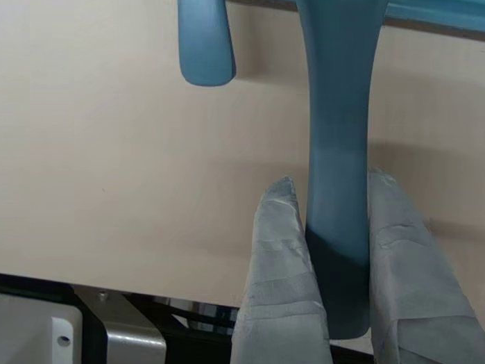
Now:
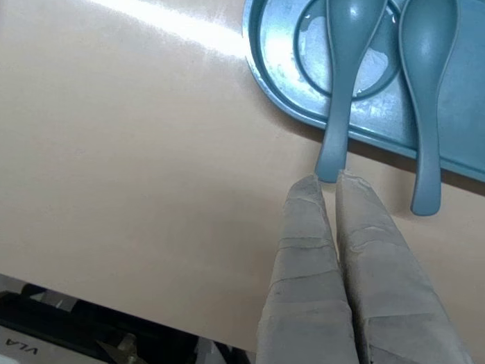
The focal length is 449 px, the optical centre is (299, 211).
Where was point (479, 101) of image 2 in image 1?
out of view
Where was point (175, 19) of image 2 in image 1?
out of view
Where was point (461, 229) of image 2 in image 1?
[478, 105]
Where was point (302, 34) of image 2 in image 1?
out of view
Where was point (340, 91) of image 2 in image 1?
out of view
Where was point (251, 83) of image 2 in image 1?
out of view
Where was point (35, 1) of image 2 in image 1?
out of view
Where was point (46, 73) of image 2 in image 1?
out of view
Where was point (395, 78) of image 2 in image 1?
out of view
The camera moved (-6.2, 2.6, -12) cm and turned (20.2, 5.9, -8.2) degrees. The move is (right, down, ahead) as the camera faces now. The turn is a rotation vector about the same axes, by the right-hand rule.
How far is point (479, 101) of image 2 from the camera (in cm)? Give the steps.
Same point in image 1: out of view, so can't triangulate
Depth by eye ~ 30.7 cm
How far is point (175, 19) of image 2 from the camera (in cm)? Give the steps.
Same point in image 1: out of view, so can't triangulate
Depth by eye ~ 31.5 cm
